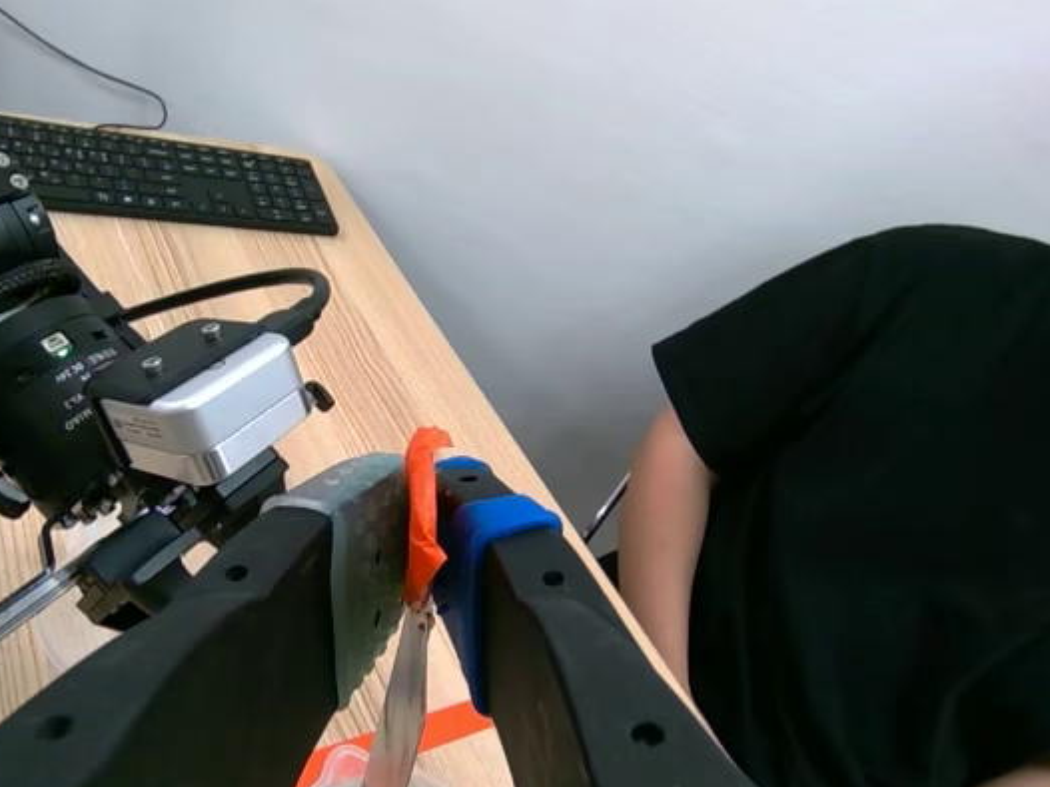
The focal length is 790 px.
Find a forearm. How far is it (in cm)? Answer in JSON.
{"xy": [669, 492], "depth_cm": 74.8}
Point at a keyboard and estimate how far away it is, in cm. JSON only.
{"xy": [84, 172], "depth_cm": 66.3}
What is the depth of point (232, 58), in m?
0.819
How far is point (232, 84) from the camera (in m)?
0.835
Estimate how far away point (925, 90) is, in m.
0.728
